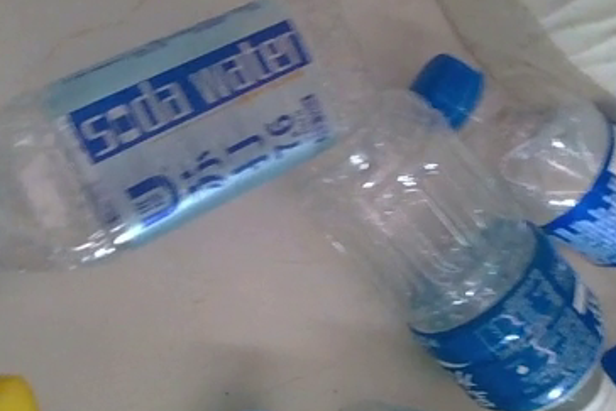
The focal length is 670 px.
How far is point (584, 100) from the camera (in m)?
0.27
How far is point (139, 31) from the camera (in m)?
0.25
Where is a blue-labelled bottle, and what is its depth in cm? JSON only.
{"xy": [141, 141], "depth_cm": 19.0}
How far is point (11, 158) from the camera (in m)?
0.18
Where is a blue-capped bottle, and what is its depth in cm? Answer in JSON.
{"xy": [605, 195], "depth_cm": 25.9}
